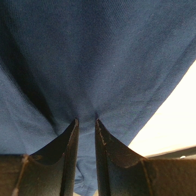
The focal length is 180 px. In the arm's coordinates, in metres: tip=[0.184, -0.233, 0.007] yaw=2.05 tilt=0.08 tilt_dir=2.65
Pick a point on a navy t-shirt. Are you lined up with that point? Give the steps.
Navy t-shirt: at (33, 61)
Going straight down, the gripper lands at: (86, 122)
Error right in the picture ≈ -0.031 m
Error up in the picture ≈ 0.061 m
Picture right, in the arm's axes = (cos(yaw), sin(yaw)) = (cos(2.05), sin(2.05)) = (-0.461, 0.887)
Picture up, in the arm's axes = (-sin(yaw), cos(yaw)) = (-0.887, -0.461)
Move = error right * picture right + error up * picture up = -0.031 * (-0.461, 0.887) + 0.061 * (-0.887, -0.461) = (-0.040, -0.056) m
Goal = tip + move = (0.184, -0.233) + (-0.040, -0.056) = (0.144, -0.289) m
Distance to move = sqrt((-0.040)^2 + (-0.056)^2) = 0.069 m
Lined up (within 0.02 m)? 0.069 >= 0.02, so no
